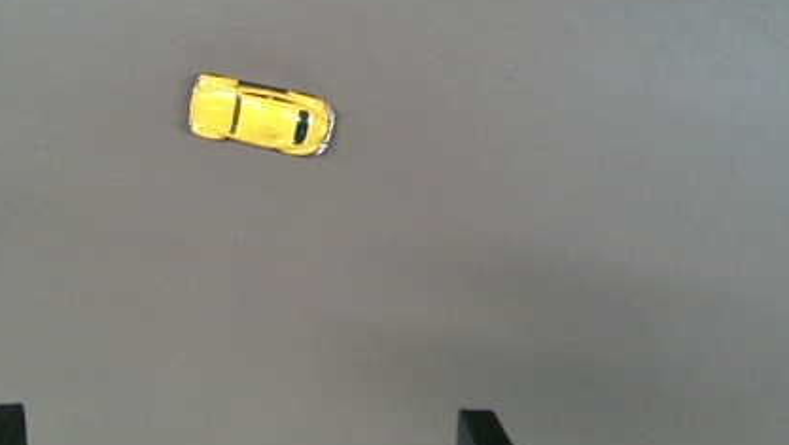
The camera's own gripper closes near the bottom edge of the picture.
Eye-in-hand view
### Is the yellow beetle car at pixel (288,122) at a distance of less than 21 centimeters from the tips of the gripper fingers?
no

